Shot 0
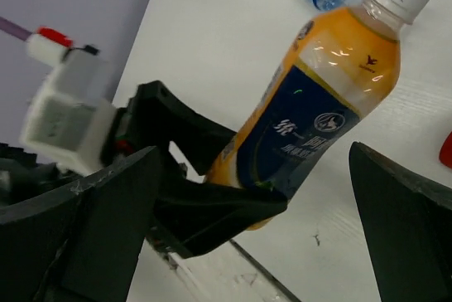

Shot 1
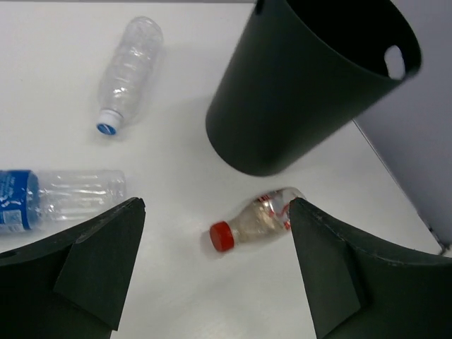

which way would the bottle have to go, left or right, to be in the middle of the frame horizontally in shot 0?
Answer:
Left
